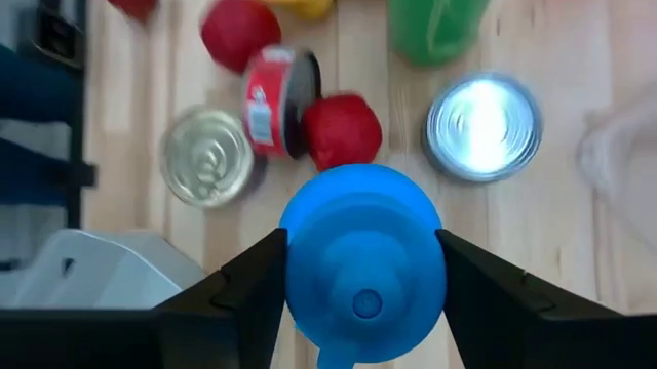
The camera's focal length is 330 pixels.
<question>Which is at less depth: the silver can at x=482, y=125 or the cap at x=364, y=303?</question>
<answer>the cap</answer>
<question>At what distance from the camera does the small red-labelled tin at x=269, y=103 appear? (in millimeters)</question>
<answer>226 millimeters</answer>
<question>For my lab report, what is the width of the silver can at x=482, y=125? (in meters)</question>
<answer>0.083 meters</answer>
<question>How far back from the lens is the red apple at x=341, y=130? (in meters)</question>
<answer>0.237 meters</answer>
